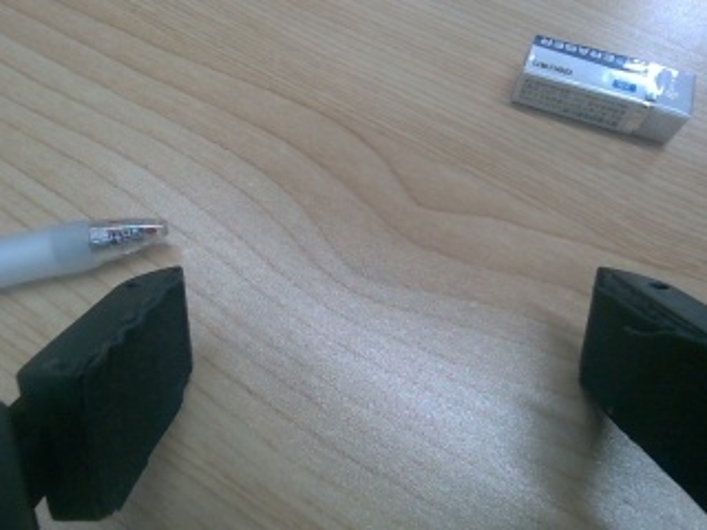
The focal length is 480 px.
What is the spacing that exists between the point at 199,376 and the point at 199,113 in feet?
0.25

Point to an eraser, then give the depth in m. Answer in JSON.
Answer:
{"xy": [604, 89], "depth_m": 0.126}

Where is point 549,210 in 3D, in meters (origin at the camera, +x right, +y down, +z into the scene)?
(0.049, -0.014, 0.121)

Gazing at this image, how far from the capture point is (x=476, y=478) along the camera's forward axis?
3.64 inches

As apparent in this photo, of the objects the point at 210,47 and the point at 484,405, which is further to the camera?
the point at 210,47

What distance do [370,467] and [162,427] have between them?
40mm

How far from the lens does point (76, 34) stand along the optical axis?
5.96 inches

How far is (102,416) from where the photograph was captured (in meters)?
0.06

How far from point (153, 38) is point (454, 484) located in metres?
0.15

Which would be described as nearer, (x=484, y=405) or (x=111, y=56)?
(x=484, y=405)

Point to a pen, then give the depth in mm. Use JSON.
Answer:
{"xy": [9, 263], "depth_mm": 103}

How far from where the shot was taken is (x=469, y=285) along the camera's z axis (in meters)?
0.11

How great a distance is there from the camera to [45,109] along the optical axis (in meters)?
0.14

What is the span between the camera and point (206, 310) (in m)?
0.11

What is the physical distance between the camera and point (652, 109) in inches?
4.91

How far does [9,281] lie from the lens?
0.341 feet

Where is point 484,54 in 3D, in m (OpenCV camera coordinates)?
(0.040, -0.065, 0.148)

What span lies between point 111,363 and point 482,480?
7.0cm
